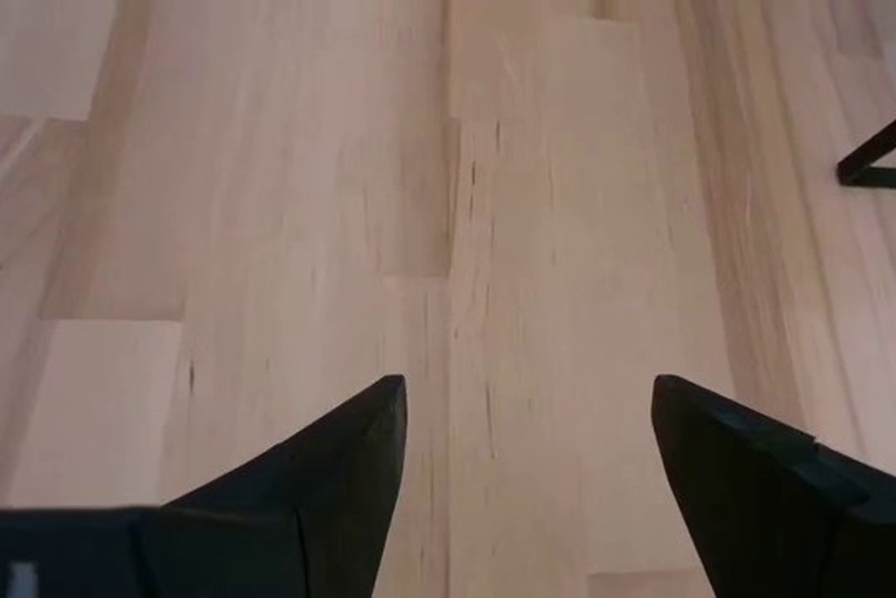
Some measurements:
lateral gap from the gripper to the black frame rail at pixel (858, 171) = 157 millimeters to the right
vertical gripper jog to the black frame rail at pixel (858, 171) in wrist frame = 27 millimeters up
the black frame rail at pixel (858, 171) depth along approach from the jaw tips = 151 millimeters
